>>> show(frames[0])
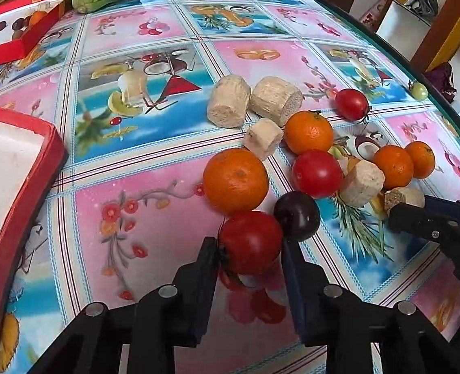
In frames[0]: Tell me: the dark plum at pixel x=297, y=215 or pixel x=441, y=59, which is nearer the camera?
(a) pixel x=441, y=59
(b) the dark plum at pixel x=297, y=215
(b)
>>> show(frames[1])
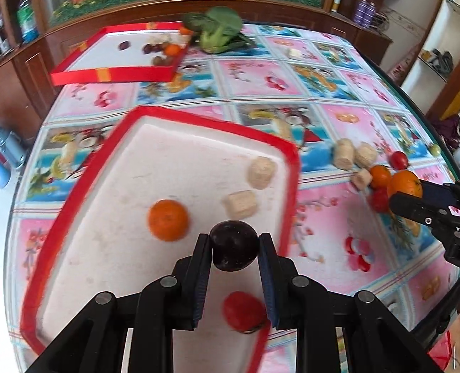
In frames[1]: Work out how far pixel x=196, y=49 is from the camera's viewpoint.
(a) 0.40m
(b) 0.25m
(a)
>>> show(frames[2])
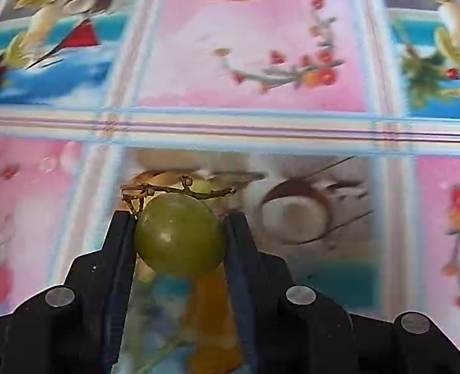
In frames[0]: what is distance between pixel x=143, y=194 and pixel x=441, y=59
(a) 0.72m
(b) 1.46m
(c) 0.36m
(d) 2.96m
(b)
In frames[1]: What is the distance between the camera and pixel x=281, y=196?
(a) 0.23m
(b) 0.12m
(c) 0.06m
(a)
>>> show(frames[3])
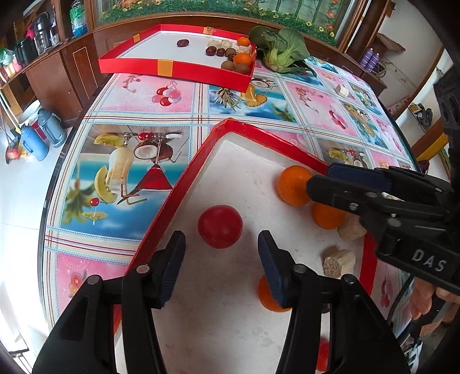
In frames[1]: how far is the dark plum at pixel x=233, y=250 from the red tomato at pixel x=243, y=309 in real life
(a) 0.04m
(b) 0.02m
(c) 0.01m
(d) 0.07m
(d)
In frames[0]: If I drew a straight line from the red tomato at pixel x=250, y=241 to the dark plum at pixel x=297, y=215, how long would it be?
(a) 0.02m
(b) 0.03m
(b)
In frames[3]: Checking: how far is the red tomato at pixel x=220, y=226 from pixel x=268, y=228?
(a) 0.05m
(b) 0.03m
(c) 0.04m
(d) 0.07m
(a)
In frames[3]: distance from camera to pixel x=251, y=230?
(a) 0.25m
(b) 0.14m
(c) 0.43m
(b)
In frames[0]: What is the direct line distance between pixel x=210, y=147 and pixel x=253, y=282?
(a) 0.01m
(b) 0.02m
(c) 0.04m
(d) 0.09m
(d)
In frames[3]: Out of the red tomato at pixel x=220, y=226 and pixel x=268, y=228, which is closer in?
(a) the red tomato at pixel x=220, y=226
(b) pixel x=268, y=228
(a)
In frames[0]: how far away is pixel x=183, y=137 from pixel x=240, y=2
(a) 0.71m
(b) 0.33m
(b)
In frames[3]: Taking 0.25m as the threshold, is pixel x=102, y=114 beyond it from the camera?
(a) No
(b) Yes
(a)
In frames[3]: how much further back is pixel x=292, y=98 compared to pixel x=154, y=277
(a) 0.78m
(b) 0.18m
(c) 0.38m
(b)
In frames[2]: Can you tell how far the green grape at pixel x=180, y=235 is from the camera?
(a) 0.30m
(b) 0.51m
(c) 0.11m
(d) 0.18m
(c)
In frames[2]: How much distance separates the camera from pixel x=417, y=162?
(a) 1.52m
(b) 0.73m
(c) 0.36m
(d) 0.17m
(d)
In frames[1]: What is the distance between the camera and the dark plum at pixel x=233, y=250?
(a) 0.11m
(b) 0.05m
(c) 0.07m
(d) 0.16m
(a)
